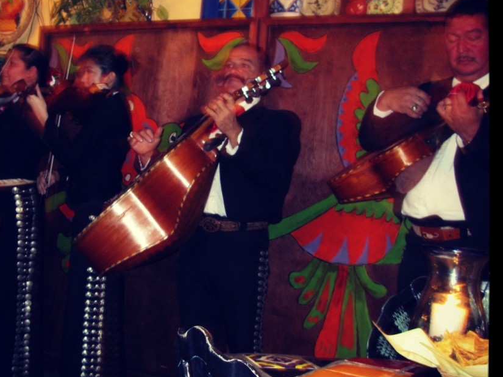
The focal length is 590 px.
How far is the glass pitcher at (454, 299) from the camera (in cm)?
102.2
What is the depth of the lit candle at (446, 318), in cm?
102.4
